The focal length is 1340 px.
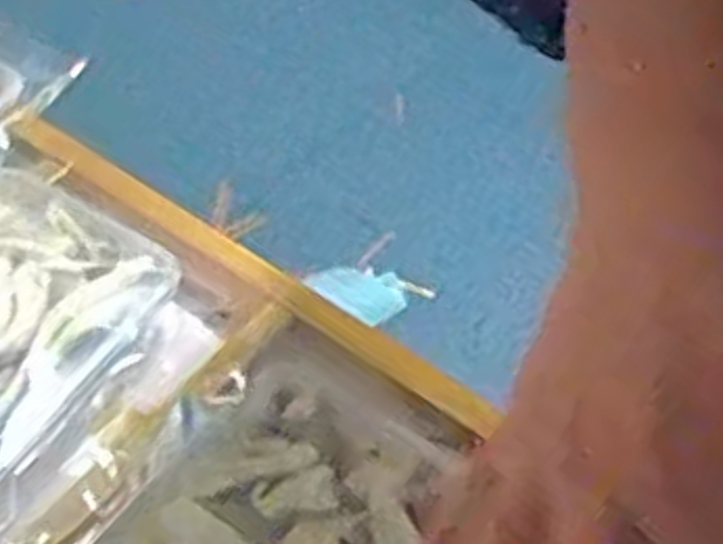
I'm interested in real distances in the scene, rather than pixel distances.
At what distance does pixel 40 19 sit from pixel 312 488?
1.037 ft

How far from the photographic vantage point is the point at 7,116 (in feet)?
2.08

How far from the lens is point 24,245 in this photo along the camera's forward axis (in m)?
0.57

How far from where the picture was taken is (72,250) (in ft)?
1.91

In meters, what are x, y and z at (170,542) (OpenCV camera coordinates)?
(-0.071, 0.100, 0.494)

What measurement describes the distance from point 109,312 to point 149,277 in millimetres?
27

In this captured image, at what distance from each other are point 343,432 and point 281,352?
48 mm

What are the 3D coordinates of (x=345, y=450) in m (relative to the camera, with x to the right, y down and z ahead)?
(-0.006, 0.069, 0.521)

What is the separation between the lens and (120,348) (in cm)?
56.4

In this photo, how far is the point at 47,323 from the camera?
56.0cm

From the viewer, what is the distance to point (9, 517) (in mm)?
511

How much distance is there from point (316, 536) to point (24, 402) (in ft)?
0.44

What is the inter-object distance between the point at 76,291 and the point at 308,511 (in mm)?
147

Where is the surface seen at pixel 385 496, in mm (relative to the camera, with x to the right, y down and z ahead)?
(9, 84, 508)

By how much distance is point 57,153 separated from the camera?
0.64 m

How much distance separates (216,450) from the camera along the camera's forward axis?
1.718ft

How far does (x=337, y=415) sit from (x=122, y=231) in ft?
0.46

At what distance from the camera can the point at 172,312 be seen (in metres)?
0.58
